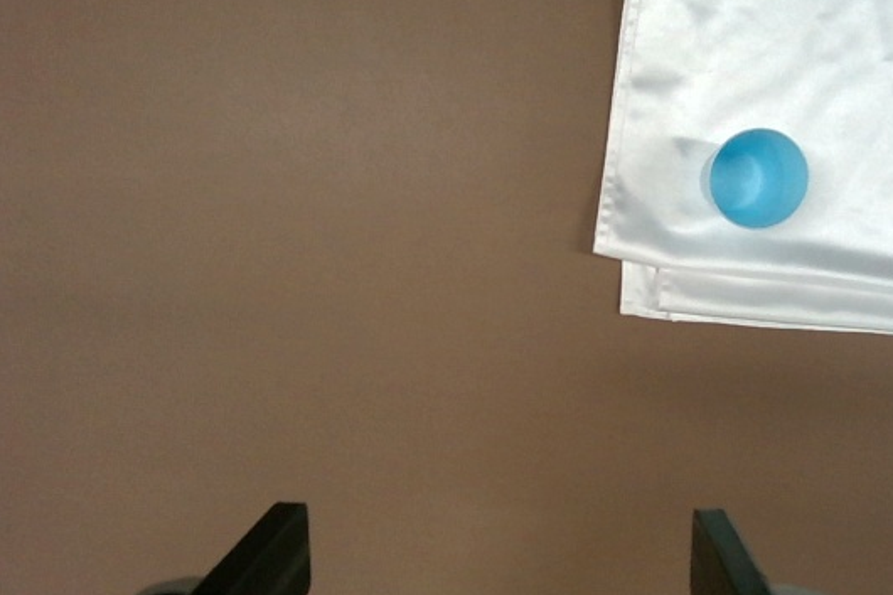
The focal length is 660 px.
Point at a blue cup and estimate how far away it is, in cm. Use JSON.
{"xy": [760, 167], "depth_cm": 50.0}
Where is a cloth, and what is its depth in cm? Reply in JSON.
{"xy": [887, 31], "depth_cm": 54.7}
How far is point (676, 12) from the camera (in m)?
0.549
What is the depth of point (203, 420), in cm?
62.7
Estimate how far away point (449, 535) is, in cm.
63.5
